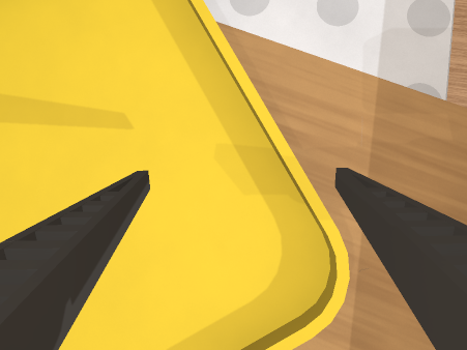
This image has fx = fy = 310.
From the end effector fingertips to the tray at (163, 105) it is 10 cm.
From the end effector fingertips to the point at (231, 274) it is 8 cm.
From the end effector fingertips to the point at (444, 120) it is 15 cm.
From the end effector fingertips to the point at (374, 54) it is 13 cm.
